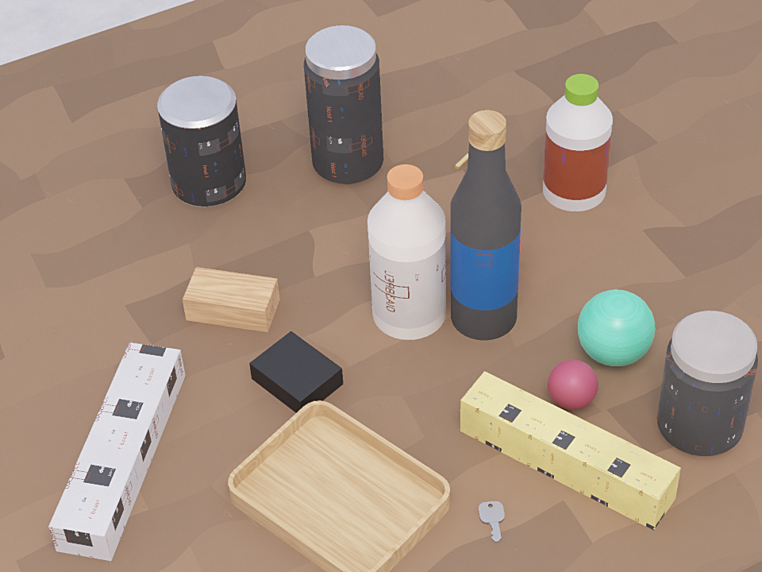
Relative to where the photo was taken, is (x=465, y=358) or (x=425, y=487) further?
(x=465, y=358)

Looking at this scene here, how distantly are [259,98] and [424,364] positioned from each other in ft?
1.32

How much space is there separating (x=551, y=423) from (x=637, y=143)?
1.330 feet

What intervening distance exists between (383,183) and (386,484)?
365 mm

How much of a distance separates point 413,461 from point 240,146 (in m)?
0.39

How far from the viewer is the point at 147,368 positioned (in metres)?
1.38

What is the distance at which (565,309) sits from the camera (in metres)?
1.46

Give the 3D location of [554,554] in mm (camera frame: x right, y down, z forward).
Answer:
(138, 214, 1279)

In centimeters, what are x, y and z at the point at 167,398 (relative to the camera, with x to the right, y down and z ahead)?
(-18.3, 9.6, 137.7)

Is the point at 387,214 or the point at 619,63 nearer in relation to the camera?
the point at 387,214

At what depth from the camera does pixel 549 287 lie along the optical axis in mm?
1476

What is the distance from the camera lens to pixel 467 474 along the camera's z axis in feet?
4.38

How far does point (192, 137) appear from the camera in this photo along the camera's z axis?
4.901 ft

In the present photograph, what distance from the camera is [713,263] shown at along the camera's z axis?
149.1 centimetres

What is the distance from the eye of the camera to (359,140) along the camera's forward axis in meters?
1.53

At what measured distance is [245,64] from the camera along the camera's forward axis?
67.44 inches

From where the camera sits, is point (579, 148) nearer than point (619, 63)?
Yes
